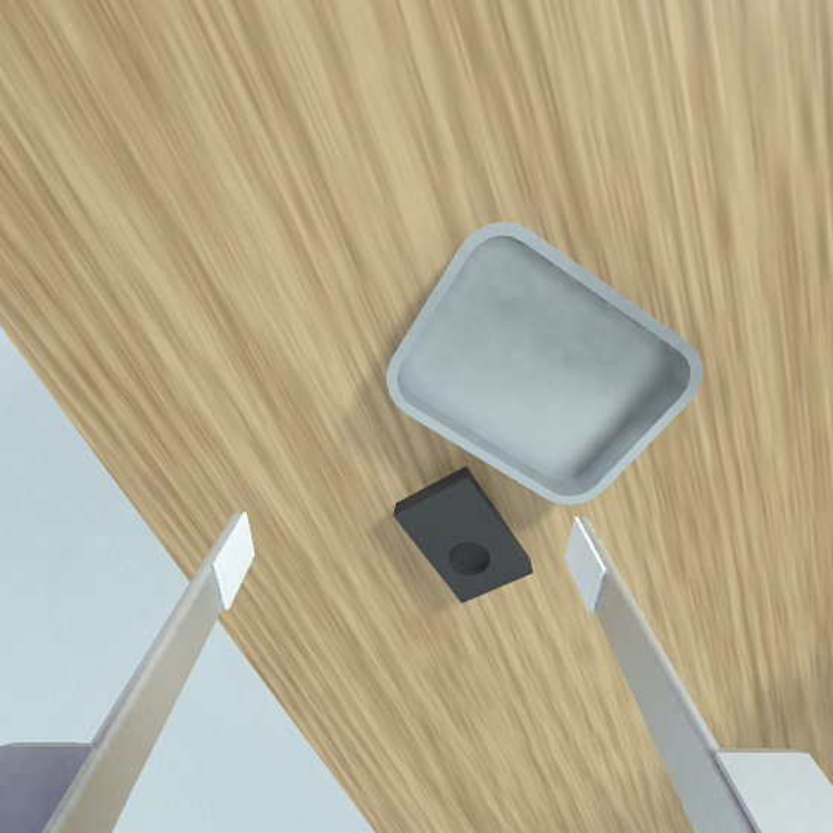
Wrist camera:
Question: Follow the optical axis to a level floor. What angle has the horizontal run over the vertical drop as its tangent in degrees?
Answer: About 22°.

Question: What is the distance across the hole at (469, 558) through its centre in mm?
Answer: About 22 millimetres.

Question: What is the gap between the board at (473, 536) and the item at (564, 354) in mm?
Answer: About 14 millimetres.

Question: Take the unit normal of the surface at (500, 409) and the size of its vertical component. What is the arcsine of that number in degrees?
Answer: About 90°.

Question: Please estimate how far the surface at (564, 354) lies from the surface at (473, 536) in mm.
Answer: About 102 millimetres.

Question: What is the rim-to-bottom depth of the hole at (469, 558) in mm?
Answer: About 7 millimetres.

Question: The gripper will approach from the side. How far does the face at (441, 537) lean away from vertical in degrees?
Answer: About 90°.

